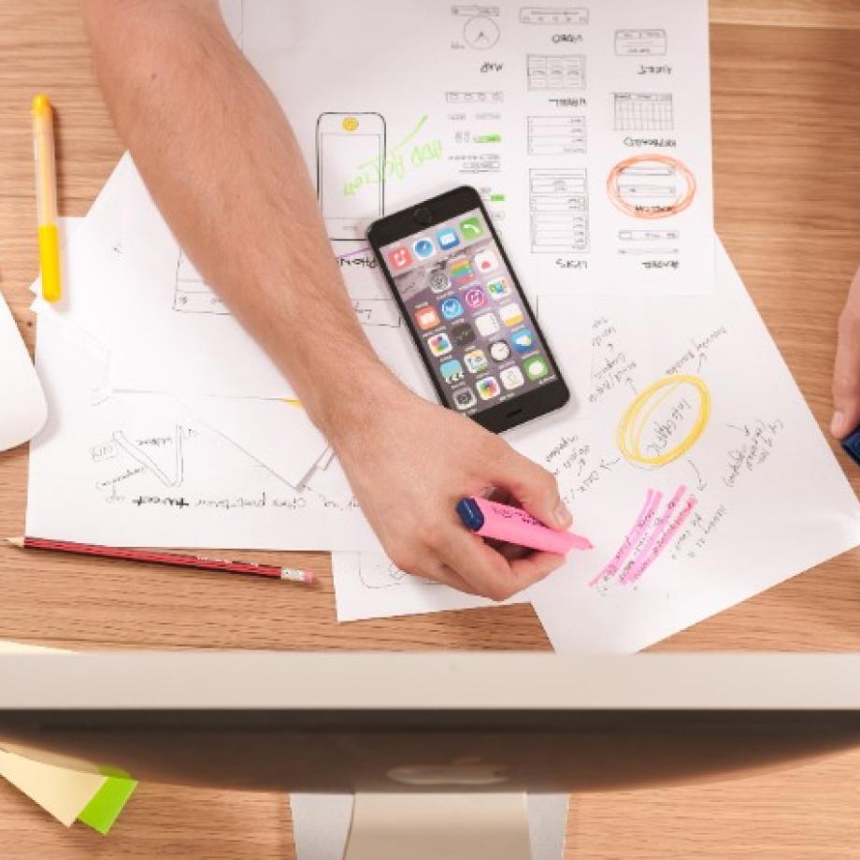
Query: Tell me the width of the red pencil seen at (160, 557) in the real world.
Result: 0.6 cm
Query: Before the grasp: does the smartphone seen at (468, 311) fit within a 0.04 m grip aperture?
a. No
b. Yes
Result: a. No
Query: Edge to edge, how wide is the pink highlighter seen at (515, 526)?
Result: 1.9 cm
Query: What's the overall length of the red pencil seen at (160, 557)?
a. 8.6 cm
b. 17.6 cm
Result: b. 17.6 cm
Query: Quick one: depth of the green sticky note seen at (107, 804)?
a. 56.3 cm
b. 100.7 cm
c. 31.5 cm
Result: b. 100.7 cm
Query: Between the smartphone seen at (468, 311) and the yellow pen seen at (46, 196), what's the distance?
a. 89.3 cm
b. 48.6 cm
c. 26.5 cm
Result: c. 26.5 cm
